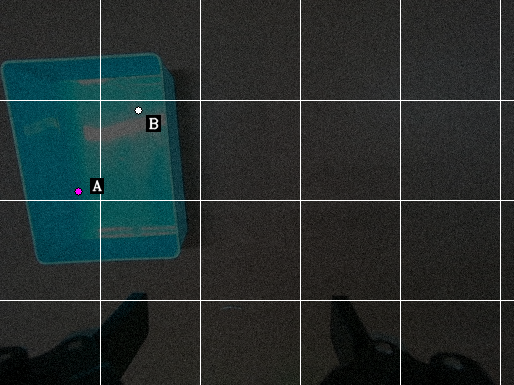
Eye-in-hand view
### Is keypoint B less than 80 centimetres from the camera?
Yep

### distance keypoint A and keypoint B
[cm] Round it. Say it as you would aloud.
Twenty centimetres

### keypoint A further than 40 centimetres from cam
Yep

